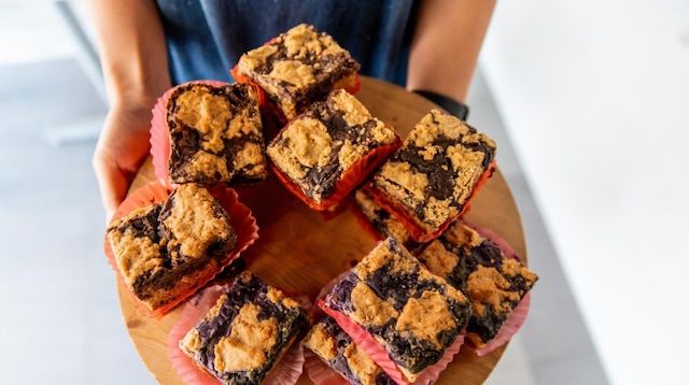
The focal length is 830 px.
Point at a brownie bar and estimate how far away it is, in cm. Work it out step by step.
Pixel: (171, 244)
Edges: (124, 279), (222, 208)
Size in the image = √((222 − 124)² + (279 − 208)²) = 121 px
Actual size ≈ 6.0 cm
Depth = focal length × actual size ÷ size in the image = 830 × 6.0 ÷ 121 = 41.2 cm
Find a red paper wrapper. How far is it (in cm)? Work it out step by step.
Pixel: (160, 195)
Edges: (104, 245), (255, 219)
Size in the image = √((255 − 104)² + (245 − 219)²) = 153 px
Actual size ≈ 8.1 cm
Depth = focal length × actual size ÷ size in the image = 830 × 8.1 ÷ 153 = 43.9 cm
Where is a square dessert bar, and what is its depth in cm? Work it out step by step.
Pixel: (433, 174)
Edges: (397, 217), (472, 127)
Size in the image = √((472 − 397)² + (217 − 127)²) = 117 px
Actual size ≈ 6.0 cm
Depth = focal length × actual size ÷ size in the image = 830 × 6.0 ÷ 117 = 42.6 cm
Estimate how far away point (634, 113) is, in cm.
54.8
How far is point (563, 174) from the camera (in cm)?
63.0
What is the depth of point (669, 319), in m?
0.508
